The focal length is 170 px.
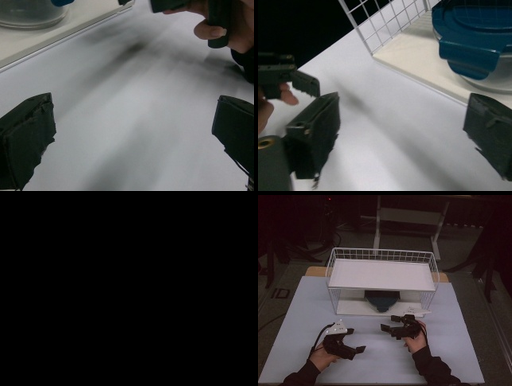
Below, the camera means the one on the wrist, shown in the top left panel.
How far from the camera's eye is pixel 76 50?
0.757 ft

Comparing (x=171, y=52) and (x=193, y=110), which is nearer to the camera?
(x=193, y=110)

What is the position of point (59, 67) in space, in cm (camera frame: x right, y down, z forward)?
(-8.2, -3.4, 20.5)

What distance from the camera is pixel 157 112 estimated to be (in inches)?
8.09

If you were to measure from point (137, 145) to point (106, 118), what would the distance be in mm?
41

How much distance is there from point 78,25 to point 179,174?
0.228 meters

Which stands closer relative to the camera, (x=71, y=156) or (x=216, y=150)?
(x=71, y=156)

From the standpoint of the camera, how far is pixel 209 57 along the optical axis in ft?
1.040

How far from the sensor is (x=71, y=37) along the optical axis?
244 millimetres

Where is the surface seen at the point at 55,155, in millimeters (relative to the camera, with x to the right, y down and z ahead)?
(-62, 51, 144)

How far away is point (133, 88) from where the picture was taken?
0.218m

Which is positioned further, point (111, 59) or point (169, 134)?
point (111, 59)

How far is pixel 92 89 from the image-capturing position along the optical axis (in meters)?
0.199

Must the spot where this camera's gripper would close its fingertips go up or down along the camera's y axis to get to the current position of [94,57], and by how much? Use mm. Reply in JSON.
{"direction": "up", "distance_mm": 60}

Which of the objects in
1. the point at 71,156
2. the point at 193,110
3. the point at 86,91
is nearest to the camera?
the point at 71,156

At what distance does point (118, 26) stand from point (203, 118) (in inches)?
7.84

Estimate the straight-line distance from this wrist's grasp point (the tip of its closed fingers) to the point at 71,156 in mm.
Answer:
77

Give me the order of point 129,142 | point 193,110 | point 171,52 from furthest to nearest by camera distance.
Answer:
point 171,52
point 193,110
point 129,142

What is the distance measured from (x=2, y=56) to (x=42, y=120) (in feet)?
0.487

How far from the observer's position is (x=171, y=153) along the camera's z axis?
0.583 feet

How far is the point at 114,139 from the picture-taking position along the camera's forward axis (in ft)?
0.554

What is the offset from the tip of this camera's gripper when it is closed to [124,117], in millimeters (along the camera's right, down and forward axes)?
(-6, 16, 74)

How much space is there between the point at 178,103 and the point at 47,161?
0.163 metres

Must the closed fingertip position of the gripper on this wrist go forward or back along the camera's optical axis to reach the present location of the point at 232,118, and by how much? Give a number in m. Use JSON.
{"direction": "back", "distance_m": 0.043}

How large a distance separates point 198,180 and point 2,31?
0.268 m

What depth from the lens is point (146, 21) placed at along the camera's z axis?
13.13 inches

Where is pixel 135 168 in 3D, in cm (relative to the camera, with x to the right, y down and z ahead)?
(0.8, 6.6, 15.8)
